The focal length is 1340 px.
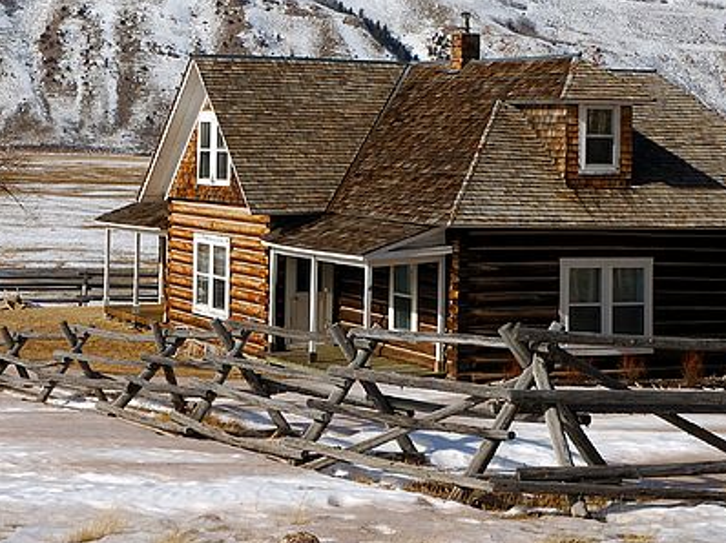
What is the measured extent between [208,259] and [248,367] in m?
17.1

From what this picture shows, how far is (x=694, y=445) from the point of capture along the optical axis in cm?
1892

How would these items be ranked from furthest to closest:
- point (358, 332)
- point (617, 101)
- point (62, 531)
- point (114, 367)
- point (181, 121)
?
point (181, 121) > point (617, 101) > point (114, 367) > point (358, 332) > point (62, 531)

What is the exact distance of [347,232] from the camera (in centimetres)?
2994

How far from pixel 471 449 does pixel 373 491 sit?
2.71 metres

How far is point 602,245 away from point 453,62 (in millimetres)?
8450

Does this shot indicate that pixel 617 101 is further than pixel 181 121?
No

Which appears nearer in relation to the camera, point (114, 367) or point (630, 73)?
point (114, 367)

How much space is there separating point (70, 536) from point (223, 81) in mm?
23059

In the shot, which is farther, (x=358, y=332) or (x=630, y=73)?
(x=630, y=73)

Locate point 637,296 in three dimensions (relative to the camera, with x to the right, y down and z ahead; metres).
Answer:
(5.96, 0.50, 30.42)

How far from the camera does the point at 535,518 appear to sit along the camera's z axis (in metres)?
13.8

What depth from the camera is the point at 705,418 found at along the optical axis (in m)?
22.7

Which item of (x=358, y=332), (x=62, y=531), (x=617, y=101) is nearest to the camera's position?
(x=62, y=531)

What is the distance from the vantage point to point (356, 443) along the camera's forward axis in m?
16.8

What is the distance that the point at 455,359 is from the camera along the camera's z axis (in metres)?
28.7

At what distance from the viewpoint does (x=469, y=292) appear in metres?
28.7

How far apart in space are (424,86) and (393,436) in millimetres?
21186

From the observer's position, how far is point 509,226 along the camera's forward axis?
28420 millimetres

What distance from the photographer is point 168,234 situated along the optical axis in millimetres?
36709

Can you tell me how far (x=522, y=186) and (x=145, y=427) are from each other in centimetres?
1281

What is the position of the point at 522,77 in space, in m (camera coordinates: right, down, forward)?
(3.81, -4.67, 32.57)

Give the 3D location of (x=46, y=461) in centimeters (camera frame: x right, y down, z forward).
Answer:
(-379, 229, 1602)
